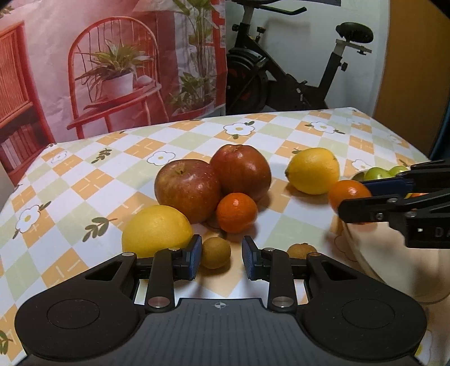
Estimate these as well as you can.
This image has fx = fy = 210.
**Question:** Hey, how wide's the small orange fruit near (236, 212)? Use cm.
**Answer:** Approx. 3.8 cm

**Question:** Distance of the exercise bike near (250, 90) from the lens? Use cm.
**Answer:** Approx. 124.9 cm

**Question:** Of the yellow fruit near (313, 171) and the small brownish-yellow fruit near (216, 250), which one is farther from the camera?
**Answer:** The yellow fruit

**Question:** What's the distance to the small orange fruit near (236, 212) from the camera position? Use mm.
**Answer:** Approx. 184 mm

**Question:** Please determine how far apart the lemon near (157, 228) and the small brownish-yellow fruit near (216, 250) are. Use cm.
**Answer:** Approx. 5.2 cm

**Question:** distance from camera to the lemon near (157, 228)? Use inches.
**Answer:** Approx. 5.6 in

